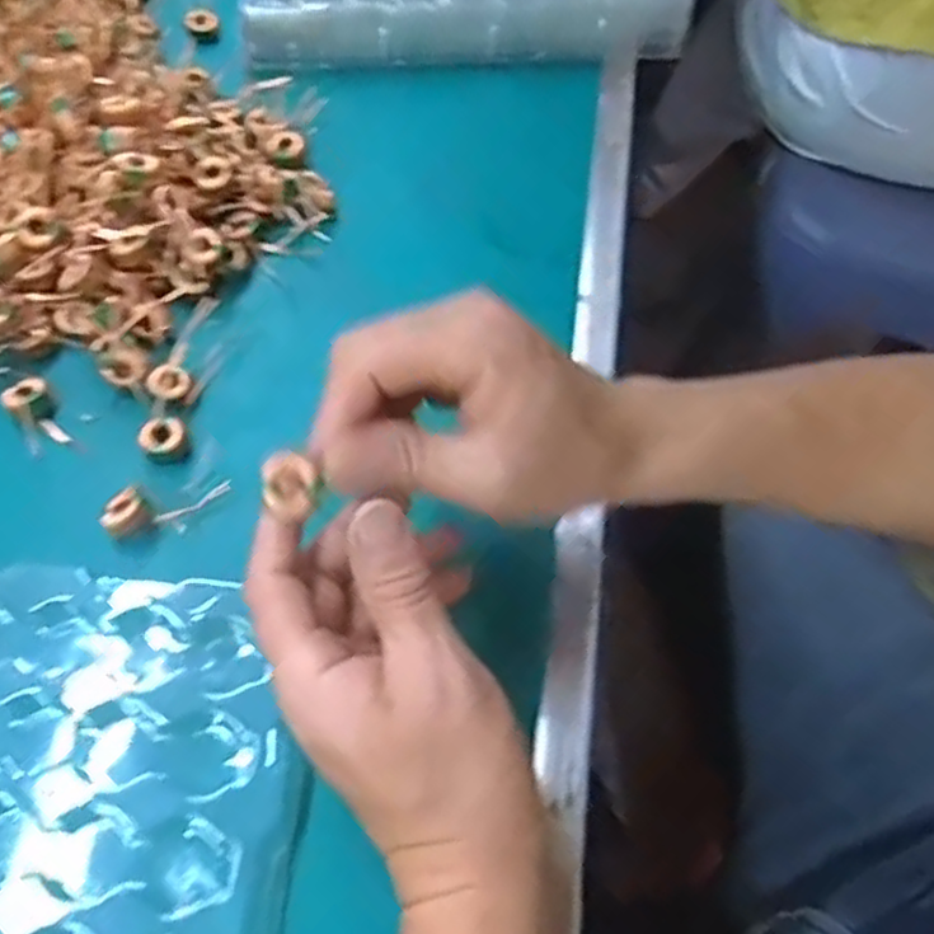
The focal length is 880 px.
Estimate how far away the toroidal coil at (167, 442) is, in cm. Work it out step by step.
Edges: (136, 440), (190, 440)
True size ≈ 2.5 cm
Size in pixels = 190 − 136 = 54 px
Distance from the camera = focal length × true size / size in pixels = 880 × 2.5 / 54 = 40.7 cm
